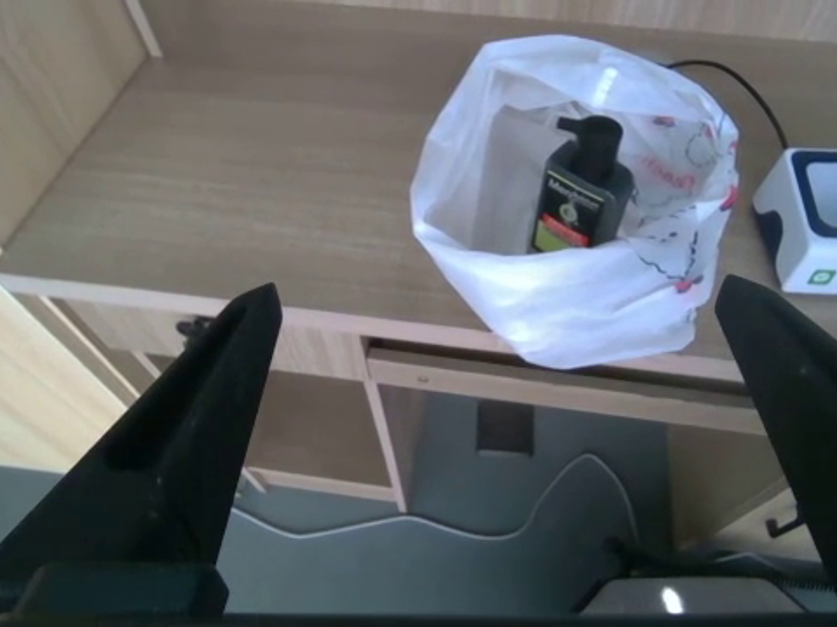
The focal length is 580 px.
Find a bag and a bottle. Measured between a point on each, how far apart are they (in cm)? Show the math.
Bag: at (585, 305), depth ≈ 40.0 cm
Bottle: at (588, 190), depth ≈ 42.2 cm
Offset in the image plane ≈ 8.6 cm
Depth offset = 42.2 - 40.0 = 2.2 cm
Straight-line distance = sqrt(offset in the image plane^2 + depth offset^2) = sqrt(8.6^2 + 2.2^2) = 8.9 cm
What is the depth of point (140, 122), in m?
0.604
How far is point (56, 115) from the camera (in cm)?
55.0
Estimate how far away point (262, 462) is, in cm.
100.2
